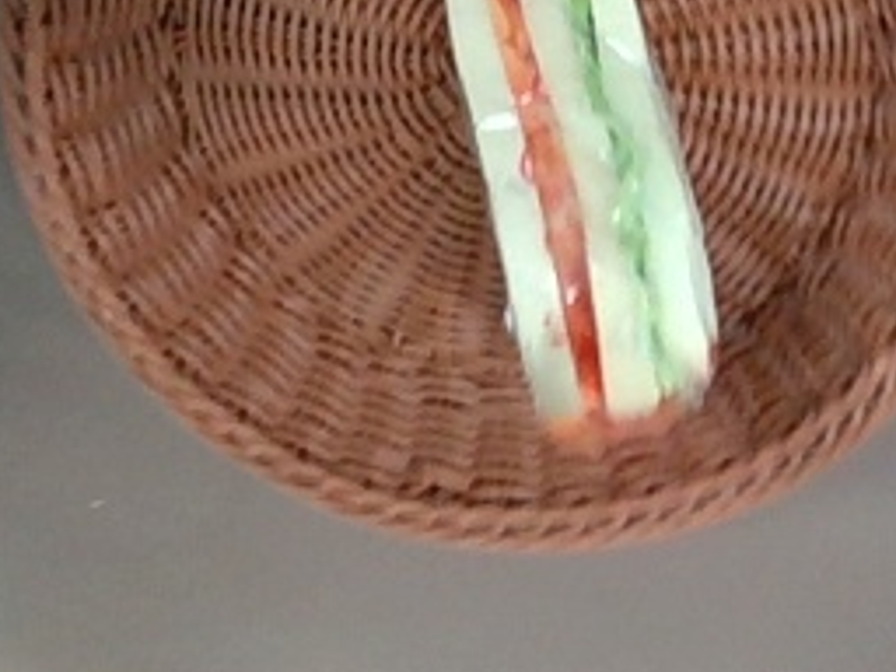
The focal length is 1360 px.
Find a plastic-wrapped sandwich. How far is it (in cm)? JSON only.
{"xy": [600, 239], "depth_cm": 33.7}
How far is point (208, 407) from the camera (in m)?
0.424
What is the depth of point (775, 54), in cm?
39.9
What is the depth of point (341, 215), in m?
0.439
